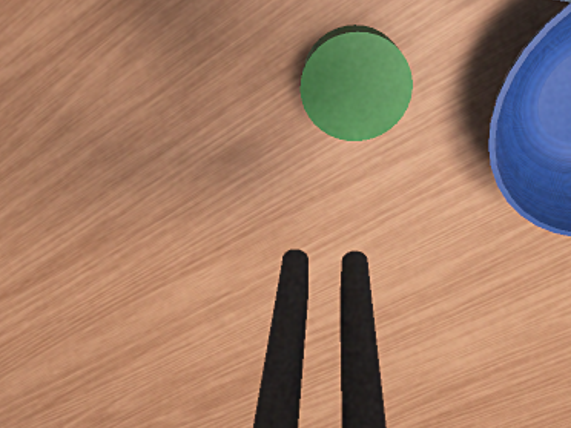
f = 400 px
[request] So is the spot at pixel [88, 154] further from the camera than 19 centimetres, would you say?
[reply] Yes
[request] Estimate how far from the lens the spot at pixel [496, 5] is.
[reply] The camera is 18.5 centimetres from the spot at pixel [496, 5].
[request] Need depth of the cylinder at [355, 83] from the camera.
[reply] I'd say 19.5 centimetres.
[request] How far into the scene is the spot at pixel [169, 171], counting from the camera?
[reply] I'd say 26.0 centimetres.
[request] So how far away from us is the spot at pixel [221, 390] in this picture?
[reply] 38.1 centimetres or so.
